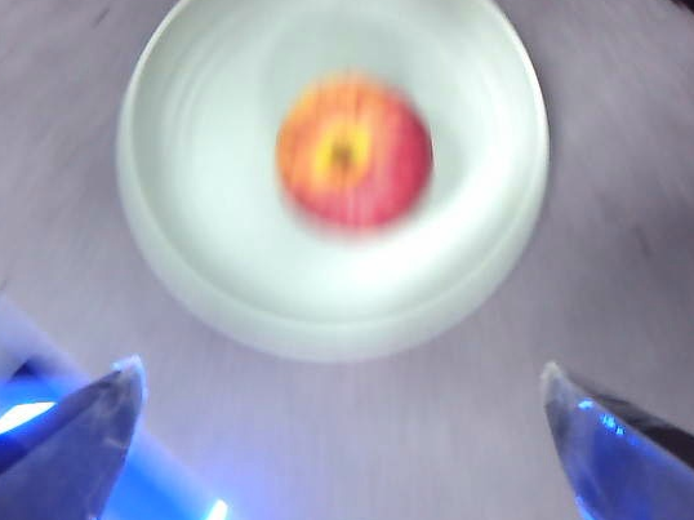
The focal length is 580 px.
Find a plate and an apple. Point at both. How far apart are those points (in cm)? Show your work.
Plate: at (298, 289), depth ≈ 29.4 cm
Apple: at (352, 140), depth ≈ 23.2 cm
Gap in the image plane ≈ 6.8 cm
Depth gap = 29.4 - 23.2 = 6.2 cm
Distance = √(gap in the image plane² + depth gap²) = √(6.8² + 6.2²) = 9.2 cm
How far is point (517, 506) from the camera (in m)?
0.291
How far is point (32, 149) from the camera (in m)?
0.305
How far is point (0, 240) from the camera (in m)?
0.304
